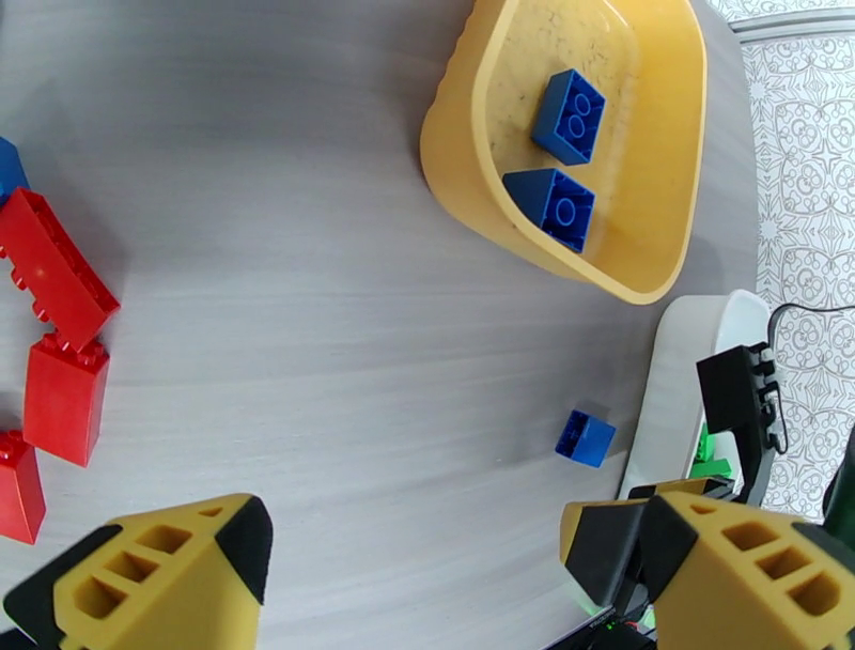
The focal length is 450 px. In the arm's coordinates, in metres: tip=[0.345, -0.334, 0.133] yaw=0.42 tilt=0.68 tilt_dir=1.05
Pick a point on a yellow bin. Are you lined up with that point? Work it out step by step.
Yellow bin: at (639, 50)
Going straight down, the gripper lands at: (292, 406)
Error right in the picture ≈ 0.237 m
Error up in the picture ≈ 0.239 m
Picture right, in the arm's axes = (cos(yaw), sin(yaw)) = (cos(0.42), sin(0.42)) = (0.913, 0.408)
Picture up, in the arm's axes = (-sin(yaw), cos(yaw)) = (-0.408, 0.913)
Move = error right * picture right + error up * picture up = 0.237 * (0.913, 0.408) + 0.239 * (-0.408, 0.913) = (0.119, 0.315) m
Target = tip + move = (0.345, -0.334) + (0.119, 0.315) = (0.464, -0.019) m
Distance to move = sqrt(0.119^2 + 0.315^2) = 0.337 m
Lined up (within 0.02 m)? 0.337 >= 0.02, so no
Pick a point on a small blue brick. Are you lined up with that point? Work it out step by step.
Small blue brick: at (565, 129)
Going straight down, the gripper lands at: (292, 406)
Error right in the picture ≈ 0.140 m
Error up in the picture ≈ 0.141 m
Picture right, in the arm's axes = (cos(yaw), sin(yaw)) = (cos(0.42), sin(0.42)) = (0.913, 0.408)
Picture up, in the arm's axes = (-sin(yaw), cos(yaw)) = (-0.408, 0.913)
Move = error right * picture right + error up * picture up = 0.140 * (0.913, 0.408) + 0.141 * (-0.408, 0.913) = (0.070, 0.186) m
Target = tip + move = (0.345, -0.334) + (0.070, 0.186) = (0.415, -0.148) m
Distance to move = sqrt(0.070^2 + 0.186^2) = 0.199 m
Lined up (within 0.02 m)? 0.199 >= 0.02, so no
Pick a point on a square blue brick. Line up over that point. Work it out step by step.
Square blue brick: at (586, 438)
Going straight down, the gripper lands at: (292, 406)
Error right in the picture ≈ 0.186 m
Error up in the picture ≈ -0.048 m
Picture right, in the arm's axes = (cos(yaw), sin(yaw)) = (cos(0.42), sin(0.42)) = (0.913, 0.408)
Picture up, in the arm's axes = (-sin(yaw), cos(yaw)) = (-0.408, 0.913)
Move = error right * picture right + error up * picture up = 0.186 * (0.913, 0.408) + (-0.048) * (-0.408, 0.913) = (0.189, 0.032) m
Target = tip + move = (0.345, -0.334) + (0.189, 0.032) = (0.534, -0.302) m
Distance to move = sqrt(0.189^2 + 0.032^2) = 0.192 m
Lined up already (within 0.02 m)? 0.192 >= 0.02, so no
